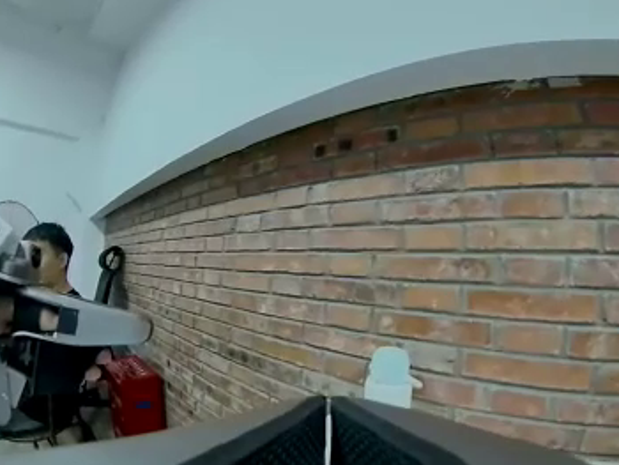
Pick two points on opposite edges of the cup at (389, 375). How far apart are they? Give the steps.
Real size ≈ 9.1 cm
Endpoints: (366, 371), (419, 380)
Size in pixels = sqrt((419 - 366)^2 + (380 - 371)^2) = 54 px
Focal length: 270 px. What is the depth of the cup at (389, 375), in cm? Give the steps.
Depth = focal length * real size / size in pixels = 270 * 9.1 / 54 = 45.5 cm
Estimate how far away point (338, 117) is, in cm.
63.5
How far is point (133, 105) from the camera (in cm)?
126.0
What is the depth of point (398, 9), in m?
0.40
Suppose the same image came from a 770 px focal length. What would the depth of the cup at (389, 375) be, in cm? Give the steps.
Depth = focal length * real size / size in pixels = 770 * 9.1 / 54 = 129.8 cm
